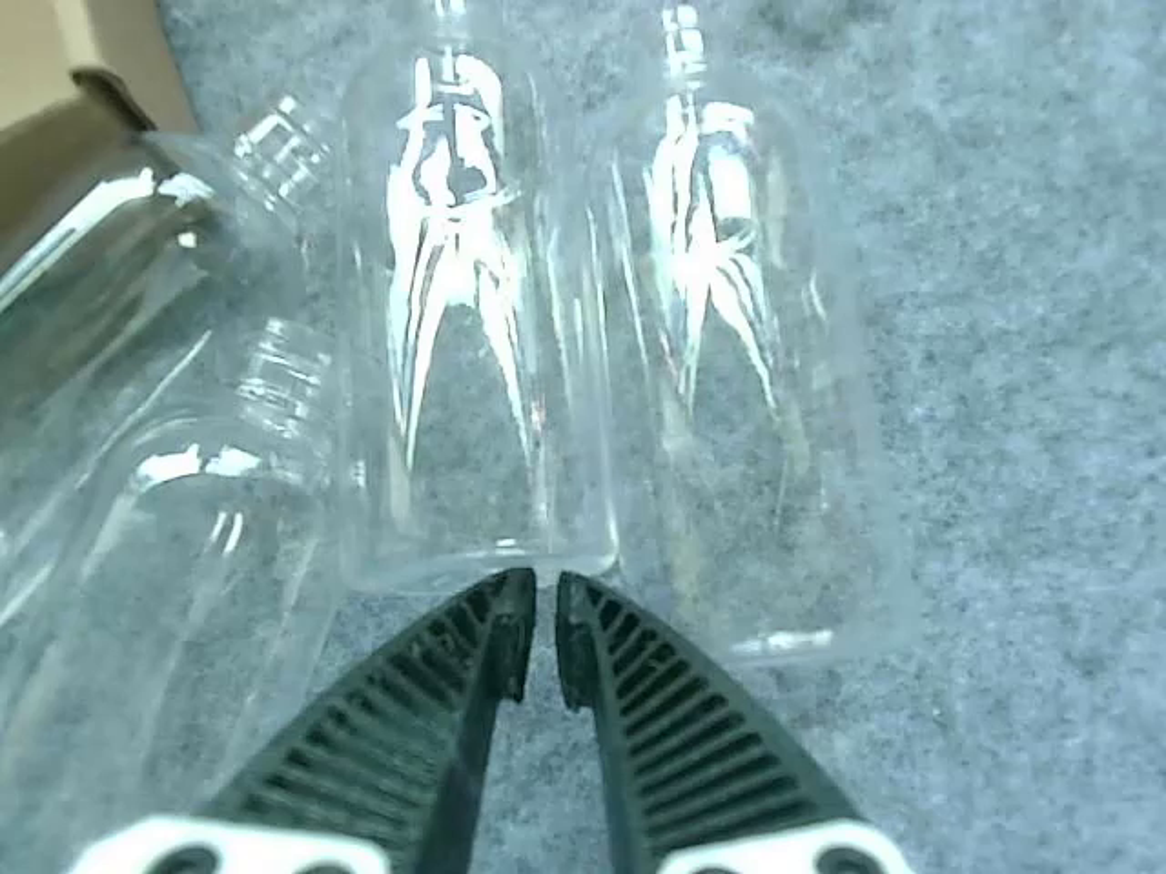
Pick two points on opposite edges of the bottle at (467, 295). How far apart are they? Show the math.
True size ≈ 4.6 cm
Endpoints: (351, 299), (583, 292)
Size in pixels = √((583 - 351)² + (299 - 292)²) = 232 px
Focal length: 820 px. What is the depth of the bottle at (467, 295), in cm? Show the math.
Distance = focal length · true size / size in pixels = 820 · 4.6 / 232 = 16.3 cm
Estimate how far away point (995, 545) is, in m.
0.14
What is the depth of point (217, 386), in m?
0.16
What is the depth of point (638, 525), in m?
0.15
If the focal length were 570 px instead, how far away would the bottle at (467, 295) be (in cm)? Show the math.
Distance = focal length · true size / size in pixels = 570 · 4.6 / 232 = 11.3 cm
